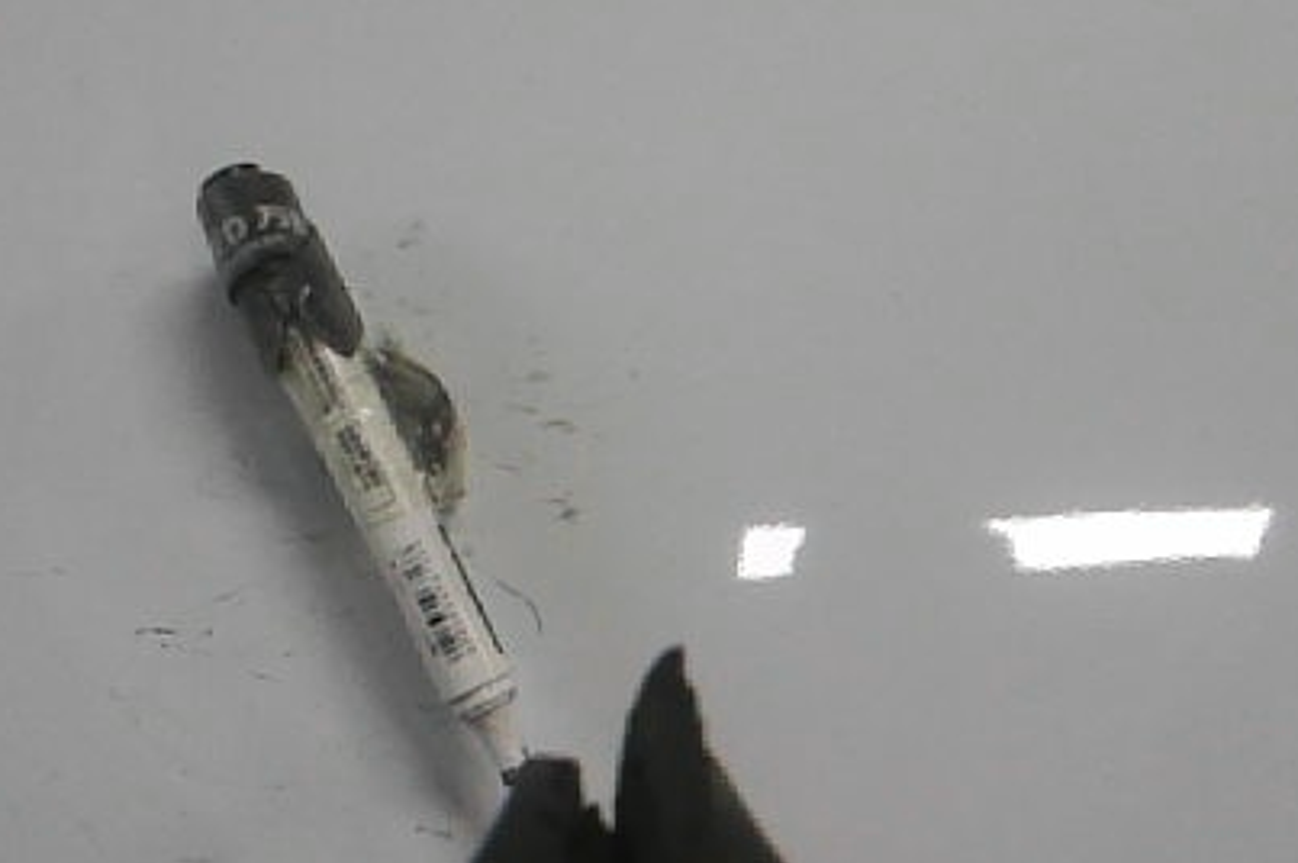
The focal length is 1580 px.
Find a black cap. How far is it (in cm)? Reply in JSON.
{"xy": [262, 236], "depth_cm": 30.2}
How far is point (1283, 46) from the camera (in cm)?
33.5
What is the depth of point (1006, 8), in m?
0.34
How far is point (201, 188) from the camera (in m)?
0.31
